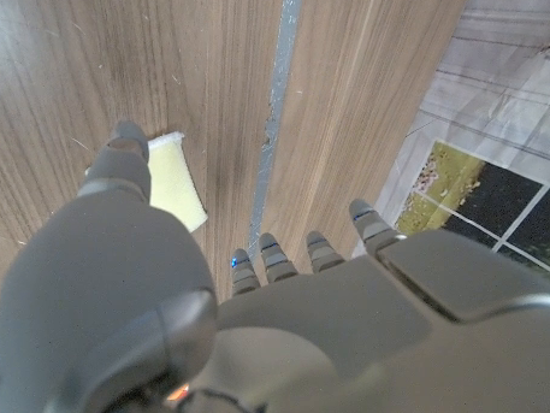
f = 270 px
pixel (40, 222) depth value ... 19.9 centimeters.
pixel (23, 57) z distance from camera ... 14.9 centimeters.
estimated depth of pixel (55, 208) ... 20.1 centimeters.
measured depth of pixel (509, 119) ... 35.8 centimeters.
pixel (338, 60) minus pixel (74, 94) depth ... 12.9 centimeters.
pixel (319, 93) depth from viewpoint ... 31.0 centimeters.
